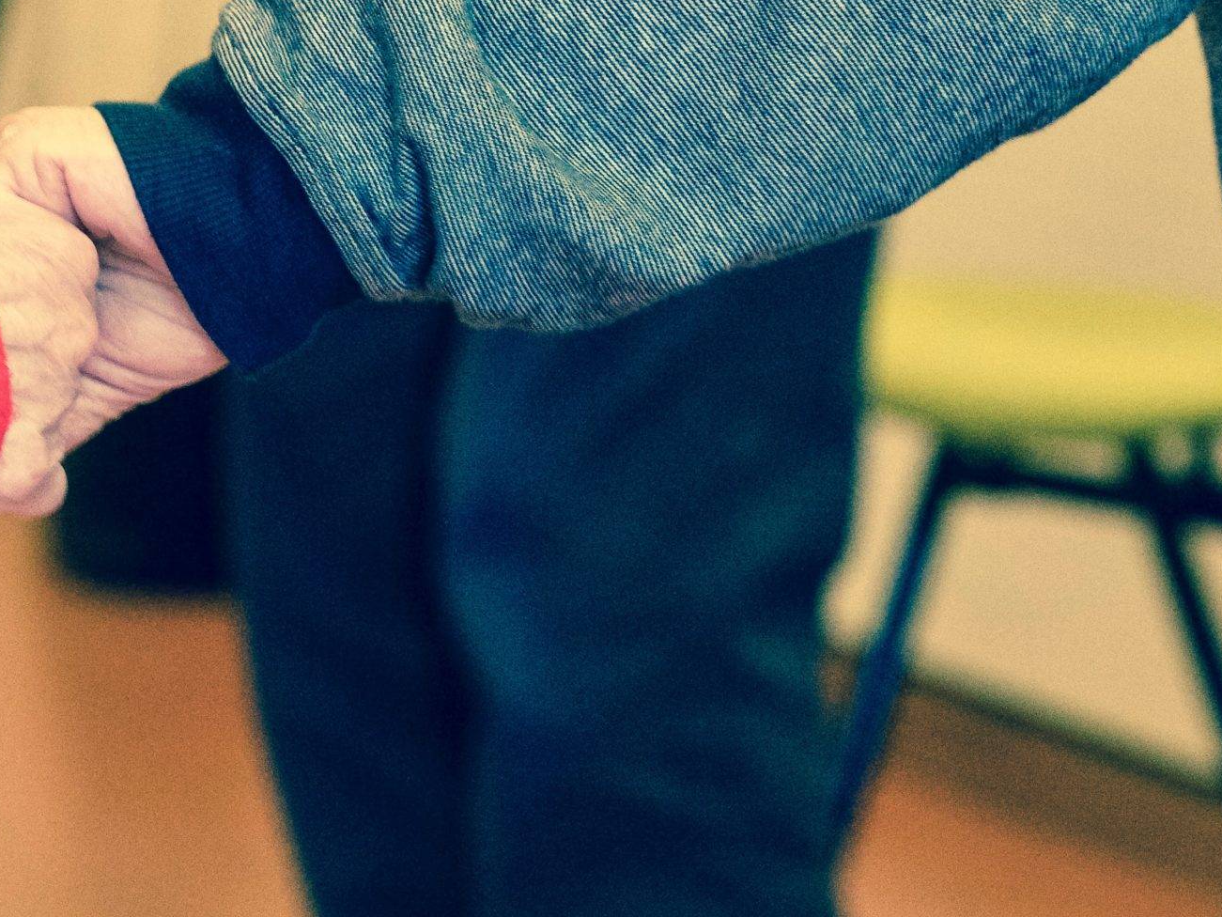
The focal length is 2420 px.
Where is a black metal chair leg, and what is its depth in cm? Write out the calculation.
Position in the image: (887, 650)
Edges: (834, 833), (945, 448)
Size in pixels = sqrt((945 - 834)^2 + (833 - 448)^2) = 401 px
Physical size: about 37.8 cm
Distance = focal length * physical size / size in pixels = 2420 * 37.8 / 401 = 228.1 cm
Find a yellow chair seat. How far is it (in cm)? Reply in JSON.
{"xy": [1060, 359], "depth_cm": 218.7}
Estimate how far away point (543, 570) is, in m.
1.434
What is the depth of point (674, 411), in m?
1.429
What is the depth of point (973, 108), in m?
0.993
